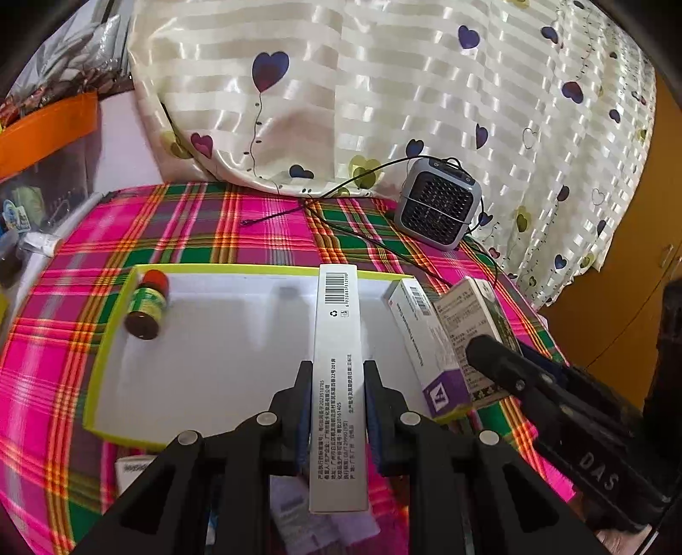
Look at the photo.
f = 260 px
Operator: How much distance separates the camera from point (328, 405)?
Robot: 0.099 meters.
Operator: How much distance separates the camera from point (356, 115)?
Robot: 0.361 meters.
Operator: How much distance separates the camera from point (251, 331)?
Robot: 0.209 meters.
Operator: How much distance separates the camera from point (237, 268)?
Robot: 0.220 meters.
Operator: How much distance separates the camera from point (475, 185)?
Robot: 0.328 meters.
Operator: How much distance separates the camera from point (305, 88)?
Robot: 0.266 meters.
